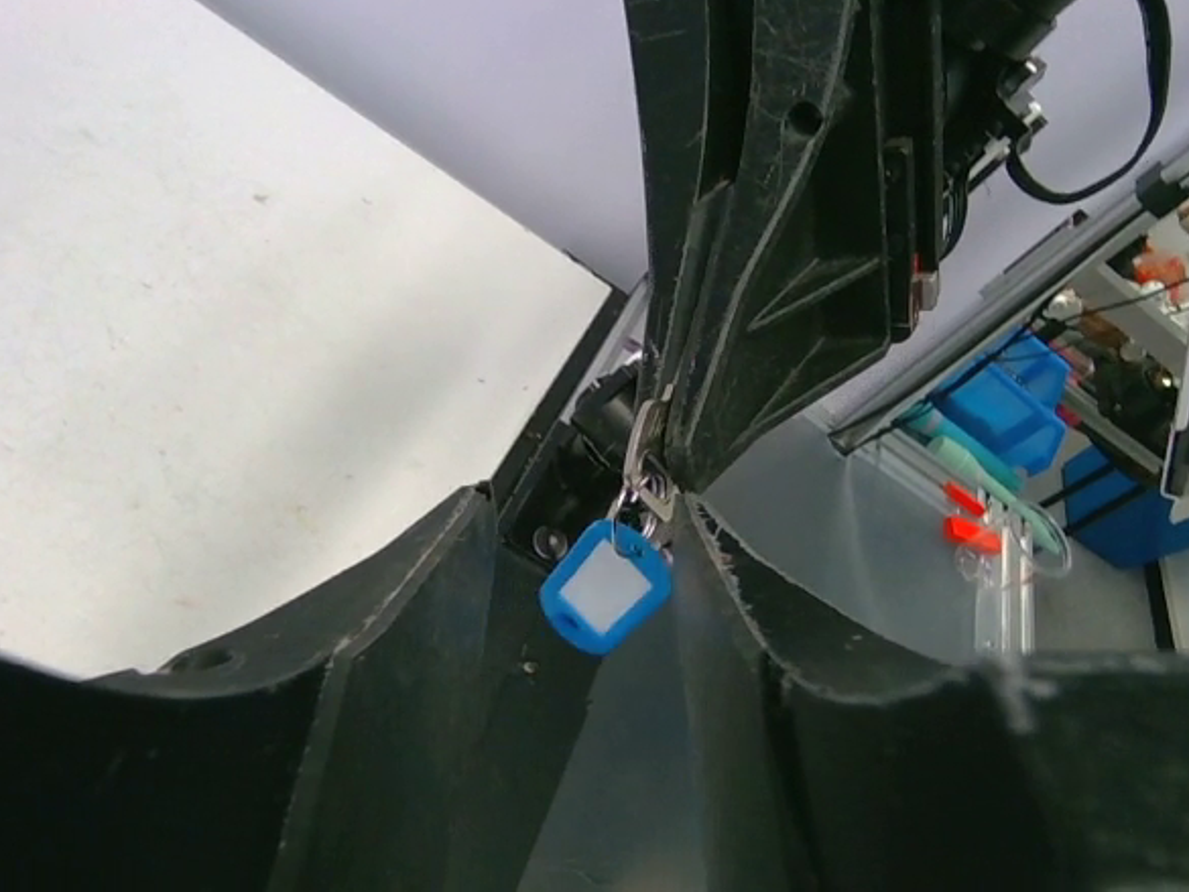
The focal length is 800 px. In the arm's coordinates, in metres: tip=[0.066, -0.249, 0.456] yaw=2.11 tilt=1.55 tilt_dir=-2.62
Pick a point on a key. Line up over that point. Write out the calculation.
Key: pixel (639, 446)
Going straight down, the gripper lands at: (245, 851)
Offset right in the image ≈ 0.013 m
Offset up in the image ≈ 0.018 m
Image right, in the arm's axes = (cos(yaw), sin(yaw)) = (cos(2.11), sin(2.11)) = (-0.513, 0.858)
Image up, in the arm's axes = (-sin(yaw), cos(yaw)) = (-0.858, -0.513)
Move = offset right × image right + offset up × image up = 0.013 × (-0.513, 0.858) + 0.018 × (-0.858, -0.513) = (-0.022, 0.002) m
Goal = tip + move = (0.066, -0.249) + (-0.022, 0.002) = (0.044, -0.247) m
Distance to move = √((-0.022)² + 0.002²) = 0.022 m
Lined up already (within 0.02 m)? 0.022 ≥ 0.02, so no
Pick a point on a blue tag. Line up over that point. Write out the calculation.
Blue tag: pixel (606, 590)
Going straight down, the gripper lands at: (245, 851)
Offset right in the image ≈ 0.018 m
Offset up in the image ≈ -0.004 m
Image right, in the arm's axes = (cos(yaw), sin(yaw)) = (cos(2.11), sin(2.11)) = (-0.513, 0.858)
Image up, in the arm's axes = (-sin(yaw), cos(yaw)) = (-0.858, -0.513)
Move = offset right × image right + offset up × image up = 0.018 × (-0.513, 0.858) + (-0.004) × (-0.858, -0.513) = (-0.006, 0.017) m
Goal = tip + move = (0.066, -0.249) + (-0.006, 0.017) = (0.060, -0.232) m
Distance to move = √((-0.006)² + 0.017²) = 0.018 m
Lined up already (within 0.02 m)? 0.018 < 0.02, so yes
